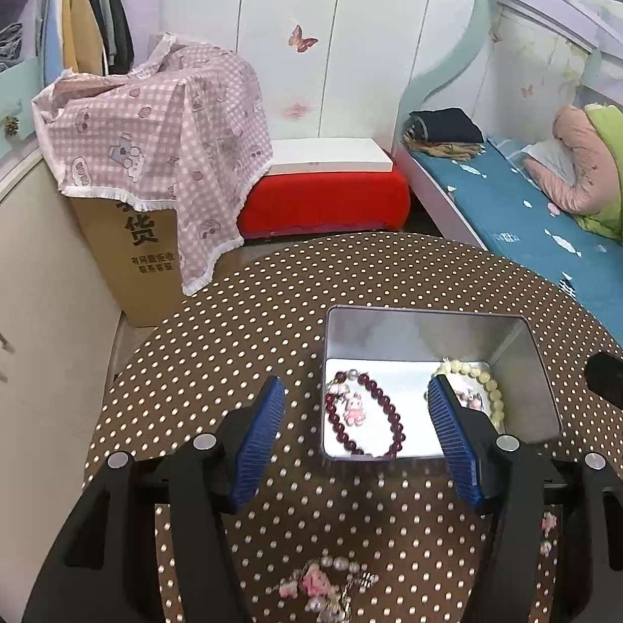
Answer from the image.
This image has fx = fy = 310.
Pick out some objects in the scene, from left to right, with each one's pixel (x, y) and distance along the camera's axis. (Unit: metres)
cardboard box: [135, 252], 0.789 m
pink checkered cloth: [185, 131], 0.547 m
red storage box: [303, 204], 1.240 m
white flat box: [310, 155], 1.236 m
dark red bead bracelet: [331, 400], 0.220 m
gray metal tray: [401, 349], 0.237 m
folded dark clothing: [452, 125], 1.232 m
pale yellow bead bracelet: [497, 416], 0.221 m

